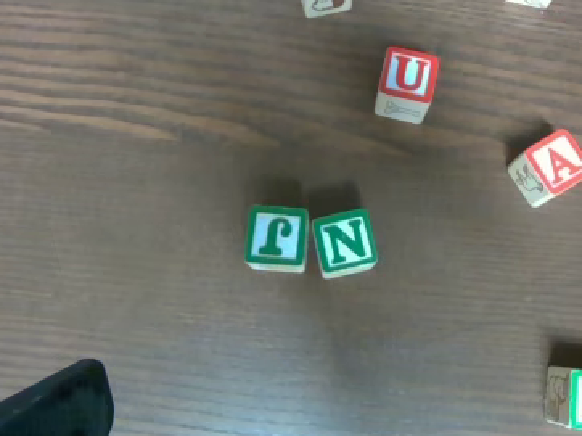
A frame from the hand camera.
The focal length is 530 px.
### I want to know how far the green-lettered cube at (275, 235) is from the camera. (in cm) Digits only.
26.7

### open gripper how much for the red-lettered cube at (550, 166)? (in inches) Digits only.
1.5

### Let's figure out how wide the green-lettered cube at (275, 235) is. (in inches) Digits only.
1.2

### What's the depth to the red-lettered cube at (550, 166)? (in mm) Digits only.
286

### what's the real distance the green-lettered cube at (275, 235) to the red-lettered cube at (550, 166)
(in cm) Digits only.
15.3

